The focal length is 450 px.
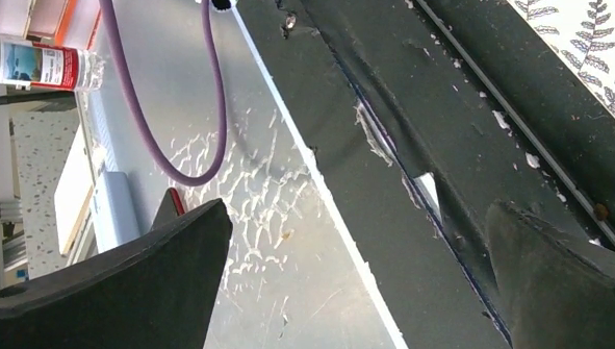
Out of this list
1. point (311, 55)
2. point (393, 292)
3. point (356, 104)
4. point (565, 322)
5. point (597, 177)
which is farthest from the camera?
point (311, 55)

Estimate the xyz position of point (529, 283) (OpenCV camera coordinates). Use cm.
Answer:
(5.6, 2.7, 10.8)

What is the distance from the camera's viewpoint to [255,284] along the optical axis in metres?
0.368

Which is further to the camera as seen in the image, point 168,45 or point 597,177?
point 168,45

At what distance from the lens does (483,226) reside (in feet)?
0.692

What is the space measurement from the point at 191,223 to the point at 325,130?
0.185 metres

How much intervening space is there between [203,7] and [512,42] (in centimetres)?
31.5

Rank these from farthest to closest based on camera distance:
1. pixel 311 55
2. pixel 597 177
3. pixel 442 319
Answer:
pixel 311 55
pixel 442 319
pixel 597 177

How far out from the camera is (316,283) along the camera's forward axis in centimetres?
30.8

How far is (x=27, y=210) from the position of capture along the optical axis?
6.736ft

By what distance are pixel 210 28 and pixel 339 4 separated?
7.17 inches

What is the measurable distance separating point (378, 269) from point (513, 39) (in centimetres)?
14.6

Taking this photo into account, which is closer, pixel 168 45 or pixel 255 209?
pixel 255 209

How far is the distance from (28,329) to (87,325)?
1.4cm

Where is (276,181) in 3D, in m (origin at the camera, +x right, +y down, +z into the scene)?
(-0.022, 0.005, 0.345)

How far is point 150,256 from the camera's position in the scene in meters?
0.101

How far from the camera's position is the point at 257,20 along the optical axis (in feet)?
1.195

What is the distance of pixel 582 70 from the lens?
0.573ft

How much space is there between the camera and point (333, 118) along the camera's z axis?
29.2cm

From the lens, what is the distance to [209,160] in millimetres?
433

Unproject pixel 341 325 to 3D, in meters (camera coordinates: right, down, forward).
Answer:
(0.023, 0.095, 0.288)

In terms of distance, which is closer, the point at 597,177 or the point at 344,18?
the point at 597,177
